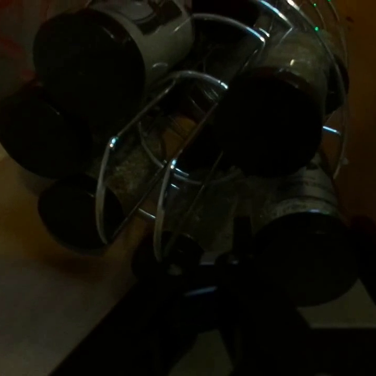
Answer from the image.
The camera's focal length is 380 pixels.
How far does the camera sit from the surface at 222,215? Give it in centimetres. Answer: 24.1 centimetres
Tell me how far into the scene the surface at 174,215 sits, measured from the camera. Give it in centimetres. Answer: 23.1 centimetres
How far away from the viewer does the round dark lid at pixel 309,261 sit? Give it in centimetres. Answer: 14.5 centimetres
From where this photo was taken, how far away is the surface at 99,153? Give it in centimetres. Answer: 21.6 centimetres
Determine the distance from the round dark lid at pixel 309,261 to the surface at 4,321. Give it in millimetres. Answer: 179 millimetres
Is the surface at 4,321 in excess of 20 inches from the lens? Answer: nope
